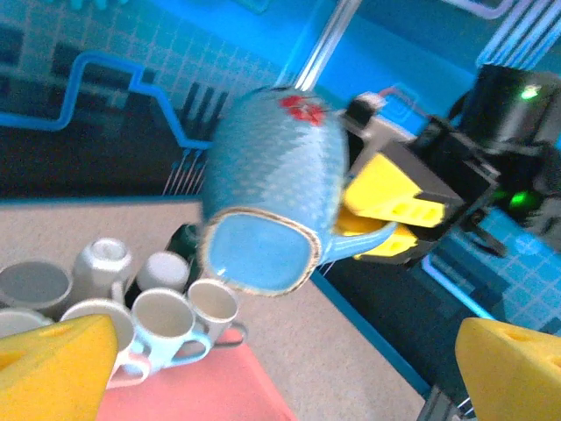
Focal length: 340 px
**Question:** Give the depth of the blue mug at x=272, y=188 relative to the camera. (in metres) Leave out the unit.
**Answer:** 0.137

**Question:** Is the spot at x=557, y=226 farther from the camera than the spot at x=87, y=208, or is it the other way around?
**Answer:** spot at x=87, y=208

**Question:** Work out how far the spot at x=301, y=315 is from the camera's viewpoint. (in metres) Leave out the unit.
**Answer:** 0.755

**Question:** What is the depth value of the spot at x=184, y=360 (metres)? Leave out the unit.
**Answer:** 0.469

